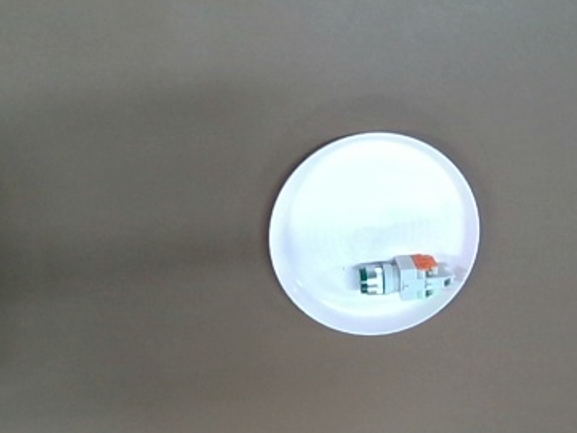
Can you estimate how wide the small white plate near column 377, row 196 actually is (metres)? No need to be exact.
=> About 0.19 m
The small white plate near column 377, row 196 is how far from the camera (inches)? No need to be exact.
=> About 21 in
